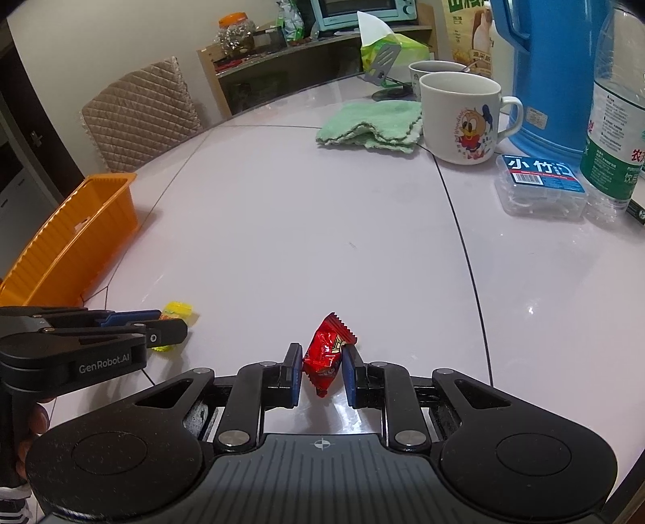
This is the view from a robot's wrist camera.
The spot at pixel (506,321) is how far from the camera?
A: 0.35 metres
B: 0.71 metres
C: 0.17 metres
Answer: C
Please compute the straight-line distance between the red candy at (328,355) and the spot at pixel (277,356).
A: 0.06 metres
B: 0.11 metres
Answer: A
does the camera sit more than 0.2 metres from the red candy at (328,355)
A: No
B: Yes
Answer: A
Depth of the spot at pixel (453,382) from the viewer?
A: 0.13 metres
B: 0.08 metres
Answer: B
